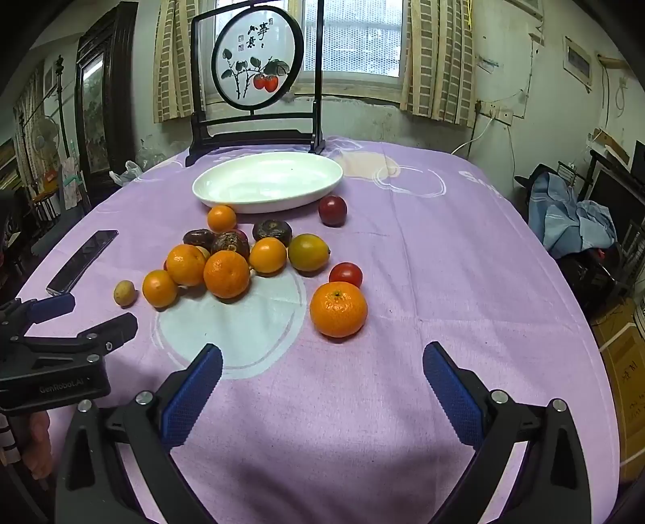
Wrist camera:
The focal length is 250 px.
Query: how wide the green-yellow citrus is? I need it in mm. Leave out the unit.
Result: 42
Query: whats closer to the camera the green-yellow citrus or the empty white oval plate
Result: green-yellow citrus
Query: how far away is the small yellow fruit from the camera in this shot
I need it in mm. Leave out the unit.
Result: 199
